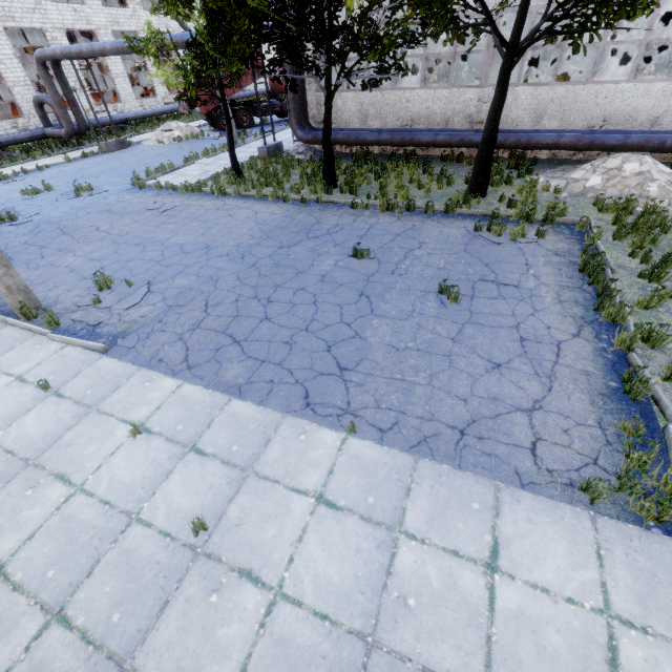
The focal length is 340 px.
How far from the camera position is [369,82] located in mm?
12016

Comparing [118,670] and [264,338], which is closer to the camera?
[118,670]

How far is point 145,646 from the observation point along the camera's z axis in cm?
316

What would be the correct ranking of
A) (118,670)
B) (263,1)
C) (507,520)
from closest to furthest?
(118,670)
(507,520)
(263,1)

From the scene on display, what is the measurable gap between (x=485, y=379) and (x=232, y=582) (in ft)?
14.5

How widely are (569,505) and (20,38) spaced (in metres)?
61.1

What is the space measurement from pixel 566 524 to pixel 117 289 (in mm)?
9787

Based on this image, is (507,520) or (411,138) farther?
(411,138)

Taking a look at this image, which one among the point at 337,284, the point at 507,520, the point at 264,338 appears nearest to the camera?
the point at 507,520

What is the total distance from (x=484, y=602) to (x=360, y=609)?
121 centimetres

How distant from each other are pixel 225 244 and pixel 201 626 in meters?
9.02

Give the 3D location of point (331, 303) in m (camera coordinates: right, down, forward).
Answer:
(-0.10, -0.70, 7.34)

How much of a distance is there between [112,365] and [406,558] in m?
5.80

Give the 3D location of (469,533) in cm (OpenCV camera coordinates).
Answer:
(149, 220, 374)

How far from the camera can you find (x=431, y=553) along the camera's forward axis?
3613 millimetres

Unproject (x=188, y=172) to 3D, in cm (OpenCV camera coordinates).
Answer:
(-740, -819, 1686)

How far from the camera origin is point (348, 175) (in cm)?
1334

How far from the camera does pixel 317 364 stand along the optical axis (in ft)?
19.4

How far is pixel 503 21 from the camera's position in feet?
103

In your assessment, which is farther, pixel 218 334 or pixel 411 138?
pixel 411 138

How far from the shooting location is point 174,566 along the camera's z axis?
365cm

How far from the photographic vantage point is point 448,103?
613 inches

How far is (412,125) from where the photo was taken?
16656 millimetres
